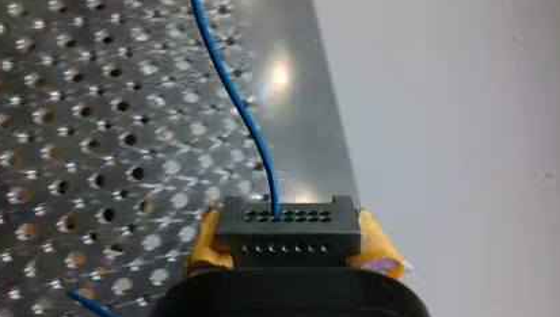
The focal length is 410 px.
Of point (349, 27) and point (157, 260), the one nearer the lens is point (157, 260).
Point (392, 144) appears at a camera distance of 28.3 centimetres.
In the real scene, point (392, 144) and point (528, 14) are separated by 16.0 centimetres, point to point.
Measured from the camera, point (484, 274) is 29.1 centimetres away.
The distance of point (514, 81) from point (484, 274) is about 14.6 centimetres.
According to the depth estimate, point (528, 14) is 32.3 centimetres from the camera.
